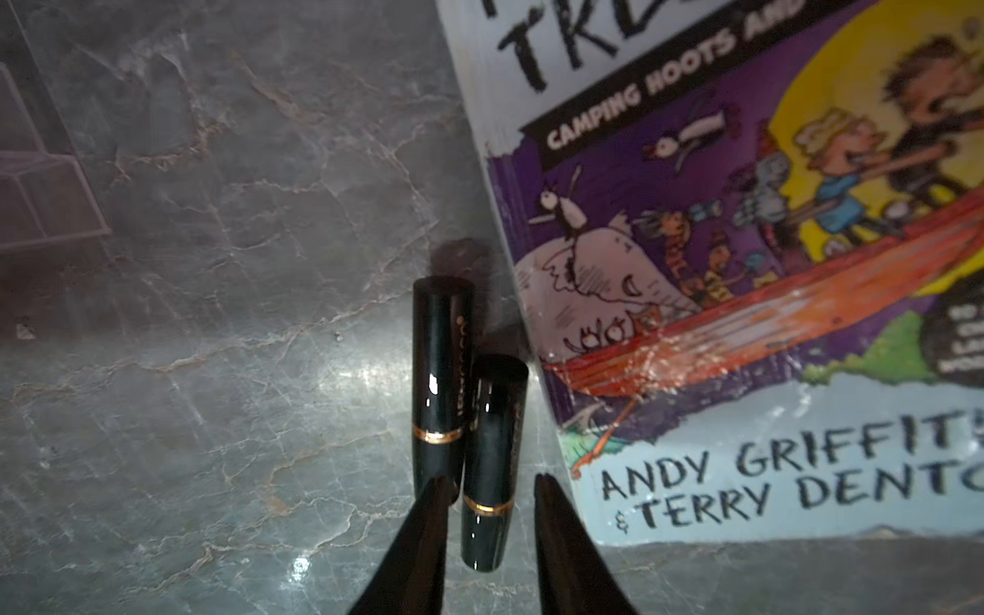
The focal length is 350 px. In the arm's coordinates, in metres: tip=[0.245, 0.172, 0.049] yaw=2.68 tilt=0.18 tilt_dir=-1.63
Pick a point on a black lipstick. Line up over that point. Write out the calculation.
Black lipstick: at (500, 372)
Going straight down, the gripper lands at: (492, 437)
Gap right in the picture: about 0.002 m
Gap up in the picture: about 0.020 m
Picture right, in the arm's axes = (cos(yaw), sin(yaw)) = (cos(2.68), sin(2.68)) = (-0.895, 0.445)
Picture up, in the arm's axes = (-sin(yaw), cos(yaw)) = (-0.445, -0.895)
Move = gap right * picture right + gap up * picture up = 0.002 * (-0.895, 0.445) + 0.020 * (-0.445, -0.895) = (-0.011, -0.017) m
New position = tip + move = (0.245, 0.172) + (-0.011, -0.017) = (0.234, 0.155) m
Distance to move = sqrt((-0.011)^2 + (-0.017)^2) = 0.02025 m
Lined up before the move (within 0.02 m)? 0.02025 >= 0.02, so no
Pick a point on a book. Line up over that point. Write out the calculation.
Book: at (733, 159)
Going straight down, the gripper lands at: (492, 437)
Gap right in the picture: about 0.056 m
Gap up in the picture: about 0.083 m
Picture right, in the arm's axes = (cos(yaw), sin(yaw)) = (cos(2.68), sin(2.68)) = (-0.895, 0.445)
Picture up, in the arm's axes = (-sin(yaw), cos(yaw)) = (-0.445, -0.895)
Move = gap right * picture right + gap up * picture up = 0.056 * (-0.895, 0.445) + 0.083 * (-0.445, -0.895) = (-0.087, -0.049) m
New position = tip + move = (0.245, 0.172) + (-0.087, -0.049) = (0.158, 0.123) m
Distance to move = sqrt((-0.087)^2 + (-0.049)^2) = 0.100 m
Lined up before the move (within 0.02 m)? 0.100 >= 0.02, so no
